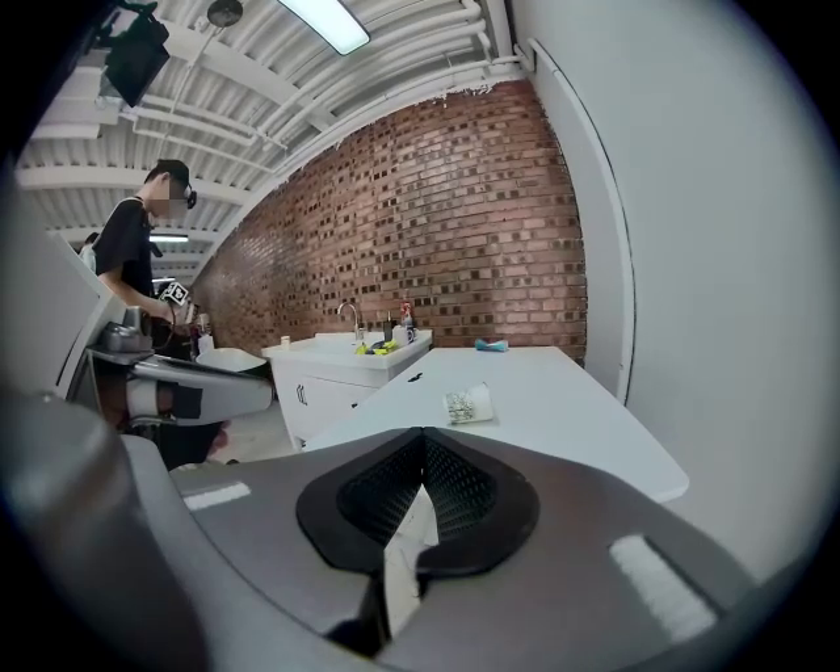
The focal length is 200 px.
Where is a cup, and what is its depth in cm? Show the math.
Pixel: (470, 404)
Edge pixels: (446, 409), (490, 400)
Size in the image = √((490 - 446)² + (409 - 400)²) = 45 px
True size ≈ 7.9 cm
Depth = focal length · true size / size in the image = 200 · 7.9 / 45 = 35.1 cm
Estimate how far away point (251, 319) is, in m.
2.070
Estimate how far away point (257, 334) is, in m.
2.034
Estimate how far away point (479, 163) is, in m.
0.873
